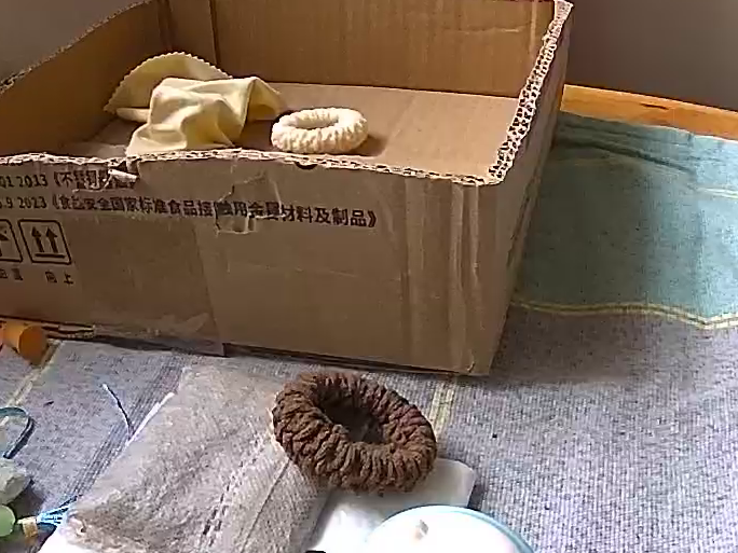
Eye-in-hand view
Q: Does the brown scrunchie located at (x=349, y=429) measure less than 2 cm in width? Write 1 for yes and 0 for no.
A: 0
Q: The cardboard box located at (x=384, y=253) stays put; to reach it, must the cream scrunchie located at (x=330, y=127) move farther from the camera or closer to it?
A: Closer
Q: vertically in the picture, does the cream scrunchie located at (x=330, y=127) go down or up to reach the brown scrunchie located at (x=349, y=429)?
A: Down
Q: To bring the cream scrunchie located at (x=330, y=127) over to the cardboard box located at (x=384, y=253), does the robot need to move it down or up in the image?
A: Down
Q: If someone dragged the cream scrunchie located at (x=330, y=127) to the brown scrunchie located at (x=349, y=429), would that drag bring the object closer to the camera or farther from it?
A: Closer
